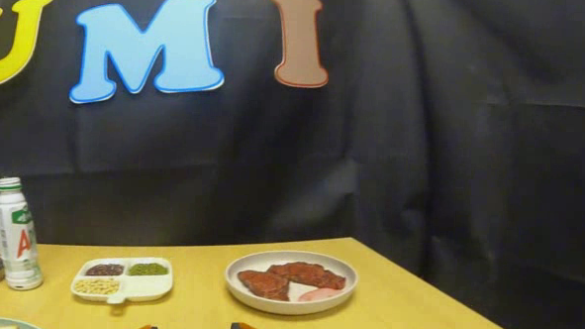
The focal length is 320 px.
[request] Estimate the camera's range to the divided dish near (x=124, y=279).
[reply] 41.2 centimeters
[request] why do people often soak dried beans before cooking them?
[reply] so they cook faster and more evenly
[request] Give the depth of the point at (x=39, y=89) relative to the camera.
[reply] 54.7 centimeters
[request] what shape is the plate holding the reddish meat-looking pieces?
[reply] round, with a raised rim
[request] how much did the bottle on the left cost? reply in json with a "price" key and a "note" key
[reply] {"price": null, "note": "can't tell the price from the photo"}
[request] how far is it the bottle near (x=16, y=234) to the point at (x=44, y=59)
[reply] 50.4 centimeters
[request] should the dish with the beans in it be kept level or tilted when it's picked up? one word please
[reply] level
